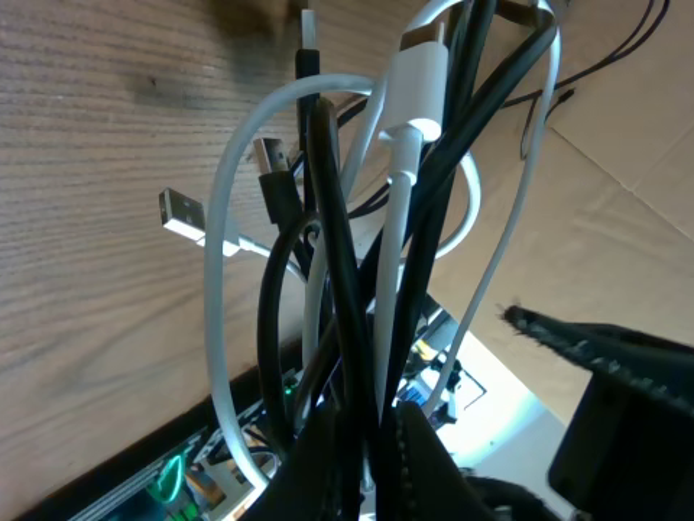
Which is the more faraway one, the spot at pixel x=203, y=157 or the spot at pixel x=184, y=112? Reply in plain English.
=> The farther one is the spot at pixel x=203, y=157.
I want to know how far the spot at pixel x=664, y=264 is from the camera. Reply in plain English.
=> Somewhere near 0.768 m.
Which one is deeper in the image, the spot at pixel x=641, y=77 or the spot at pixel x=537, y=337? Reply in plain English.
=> That's the spot at pixel x=641, y=77.
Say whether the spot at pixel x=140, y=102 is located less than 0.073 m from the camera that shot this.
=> no
